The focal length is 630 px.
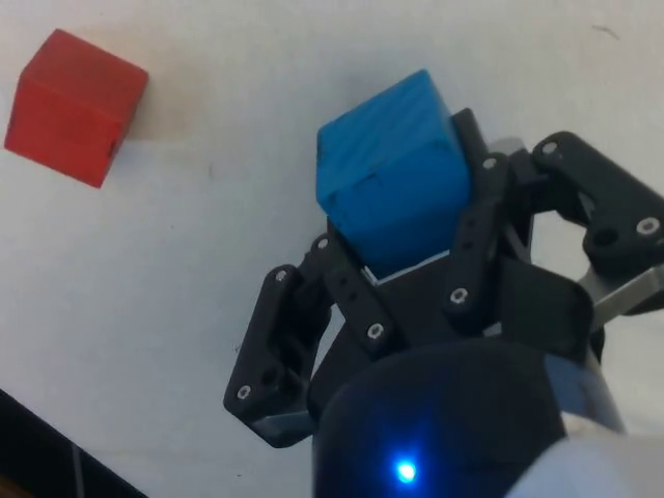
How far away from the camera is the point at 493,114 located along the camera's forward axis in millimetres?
347

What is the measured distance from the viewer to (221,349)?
505 mm

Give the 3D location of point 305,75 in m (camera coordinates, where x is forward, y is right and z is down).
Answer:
(0.336, -0.015, -0.098)

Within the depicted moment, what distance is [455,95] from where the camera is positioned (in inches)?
13.40

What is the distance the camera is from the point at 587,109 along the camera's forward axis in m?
0.34

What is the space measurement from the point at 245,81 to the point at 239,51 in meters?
0.02

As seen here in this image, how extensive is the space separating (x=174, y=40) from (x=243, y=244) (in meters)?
0.14

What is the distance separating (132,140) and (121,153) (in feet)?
0.04

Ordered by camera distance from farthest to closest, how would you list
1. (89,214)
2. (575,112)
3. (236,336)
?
(236,336) > (89,214) > (575,112)

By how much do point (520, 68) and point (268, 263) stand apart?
0.670 ft

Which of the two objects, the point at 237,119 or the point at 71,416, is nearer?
the point at 237,119

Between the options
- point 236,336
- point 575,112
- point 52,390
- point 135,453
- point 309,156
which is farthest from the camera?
point 135,453

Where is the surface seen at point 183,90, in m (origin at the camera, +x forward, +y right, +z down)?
(0.347, -0.082, -0.093)

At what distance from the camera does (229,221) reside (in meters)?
0.41

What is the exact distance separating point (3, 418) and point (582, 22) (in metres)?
0.57

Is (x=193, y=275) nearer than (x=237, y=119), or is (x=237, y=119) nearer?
(x=237, y=119)

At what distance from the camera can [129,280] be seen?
0.46 meters

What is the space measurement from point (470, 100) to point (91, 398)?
42.1 cm

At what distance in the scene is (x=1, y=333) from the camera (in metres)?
0.51

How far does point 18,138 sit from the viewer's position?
0.32m

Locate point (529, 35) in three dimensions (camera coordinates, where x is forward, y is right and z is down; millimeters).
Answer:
(316, 97, -111)

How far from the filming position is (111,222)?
41.6 cm

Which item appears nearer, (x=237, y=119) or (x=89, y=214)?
(x=237, y=119)
